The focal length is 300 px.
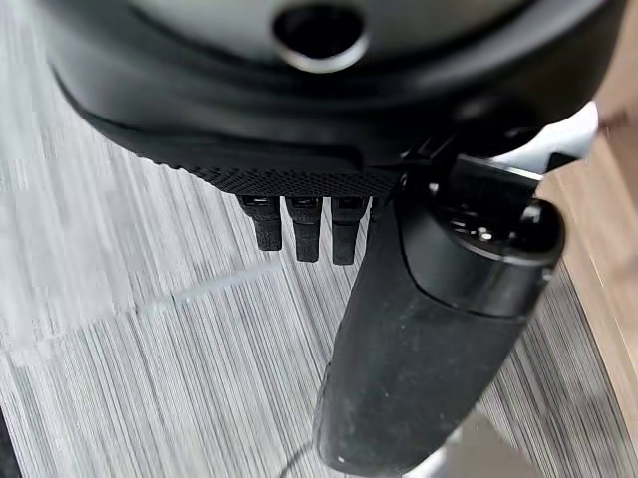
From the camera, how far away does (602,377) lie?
0.586 m

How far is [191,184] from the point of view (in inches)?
25.44

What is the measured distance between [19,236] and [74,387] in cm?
33.6

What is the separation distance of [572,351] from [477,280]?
713 millimetres

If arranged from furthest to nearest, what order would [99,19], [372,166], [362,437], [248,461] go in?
[248,461]
[362,437]
[372,166]
[99,19]

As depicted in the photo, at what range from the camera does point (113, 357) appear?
60.8 cm

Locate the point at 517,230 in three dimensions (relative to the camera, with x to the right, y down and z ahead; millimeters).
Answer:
(38, -4, 62)

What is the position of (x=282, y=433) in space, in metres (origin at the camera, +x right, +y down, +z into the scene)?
(-0.099, 0.354, 0.595)

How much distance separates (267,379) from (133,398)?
265 millimetres

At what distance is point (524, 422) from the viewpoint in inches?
23.01

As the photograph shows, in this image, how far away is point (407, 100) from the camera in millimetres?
51

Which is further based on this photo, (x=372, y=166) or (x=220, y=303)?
(x=220, y=303)

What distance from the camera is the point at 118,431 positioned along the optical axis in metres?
0.594

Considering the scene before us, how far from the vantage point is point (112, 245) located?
24.95 inches

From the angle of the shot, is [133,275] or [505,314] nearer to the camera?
[505,314]

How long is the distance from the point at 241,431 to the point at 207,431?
0.066 meters

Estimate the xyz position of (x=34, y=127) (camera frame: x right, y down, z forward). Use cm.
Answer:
(-65.9, -27.3, 66.6)

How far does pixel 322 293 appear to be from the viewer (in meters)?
0.619

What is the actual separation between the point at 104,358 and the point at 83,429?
14.2 centimetres

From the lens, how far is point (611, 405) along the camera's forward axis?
581mm

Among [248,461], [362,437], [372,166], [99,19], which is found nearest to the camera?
[99,19]

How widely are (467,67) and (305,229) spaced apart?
11.8 cm

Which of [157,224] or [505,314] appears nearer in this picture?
[505,314]
